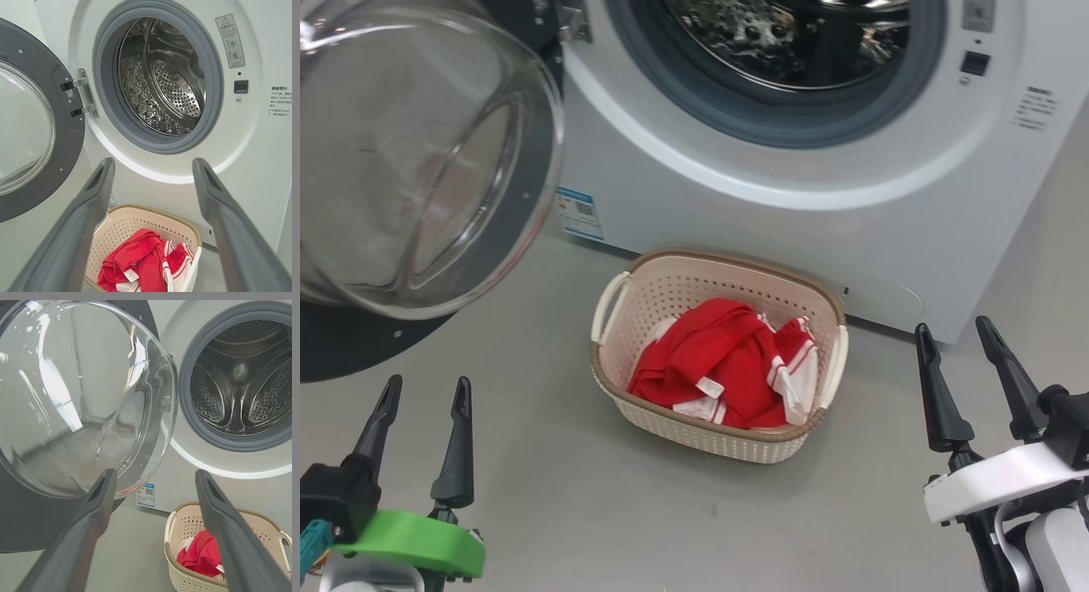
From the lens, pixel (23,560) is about 0.561 m away.
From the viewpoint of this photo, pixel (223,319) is 0.381 m away.
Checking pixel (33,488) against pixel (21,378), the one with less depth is pixel (21,378).
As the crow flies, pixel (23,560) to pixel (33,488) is 0.453 m.
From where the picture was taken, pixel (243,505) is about 0.533 m away.
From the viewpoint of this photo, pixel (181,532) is 0.537 m away.
